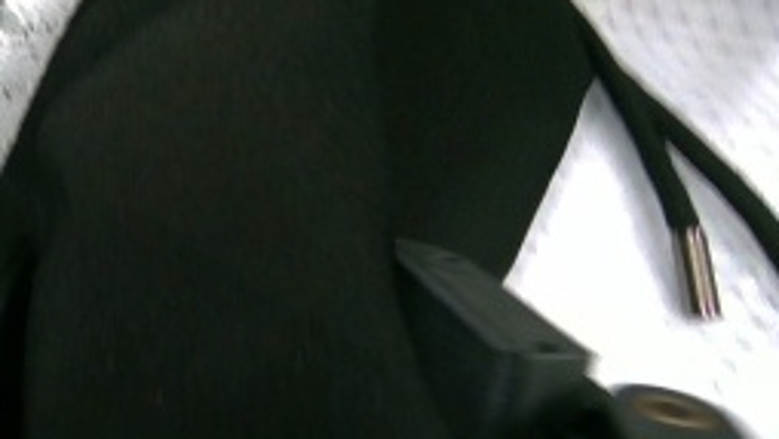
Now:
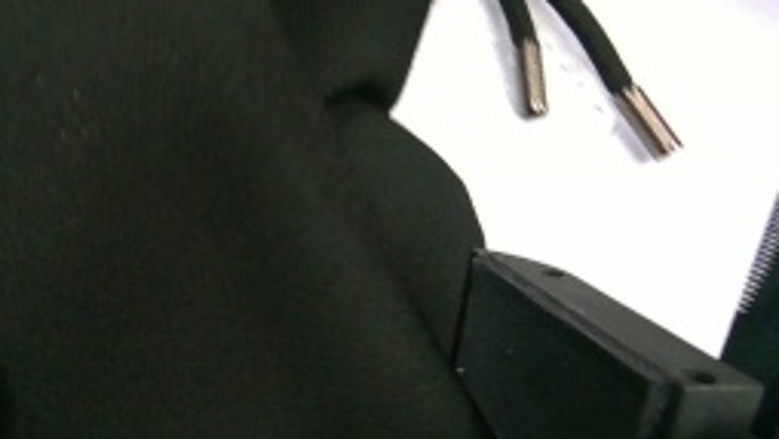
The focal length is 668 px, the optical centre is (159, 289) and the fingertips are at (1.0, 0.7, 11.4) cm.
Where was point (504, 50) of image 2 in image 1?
[654, 235]
